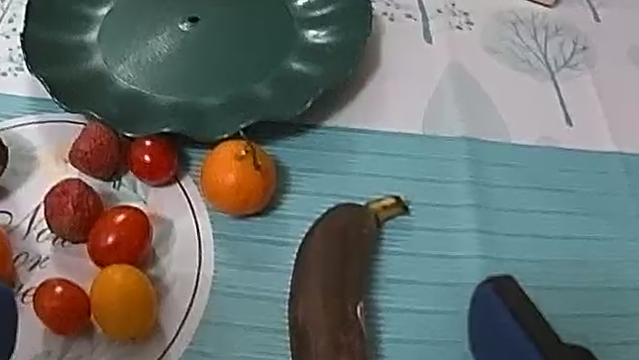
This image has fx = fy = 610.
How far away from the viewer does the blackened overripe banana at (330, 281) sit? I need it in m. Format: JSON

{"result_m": 0.265}

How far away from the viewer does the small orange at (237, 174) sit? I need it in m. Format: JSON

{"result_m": 0.309}

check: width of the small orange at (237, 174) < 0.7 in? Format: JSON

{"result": false}

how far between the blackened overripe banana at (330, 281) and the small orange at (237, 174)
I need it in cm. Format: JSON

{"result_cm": 7.6}

